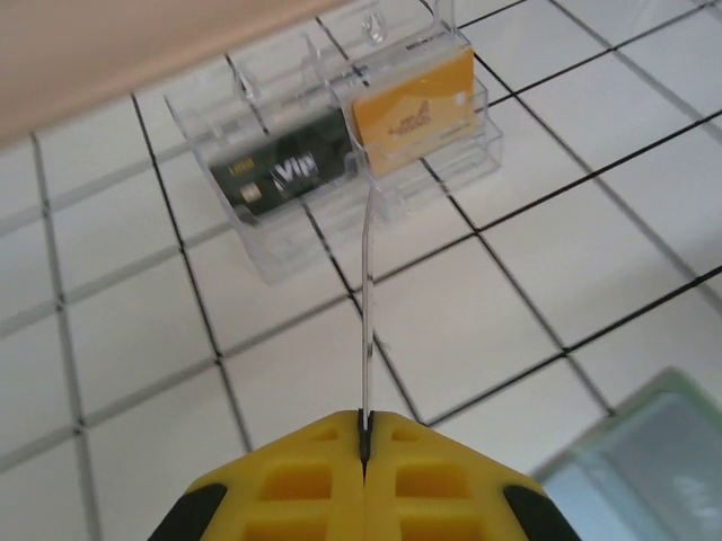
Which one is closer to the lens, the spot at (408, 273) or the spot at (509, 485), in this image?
spot at (509, 485)
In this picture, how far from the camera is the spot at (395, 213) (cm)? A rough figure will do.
33
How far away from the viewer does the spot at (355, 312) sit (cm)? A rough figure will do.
30
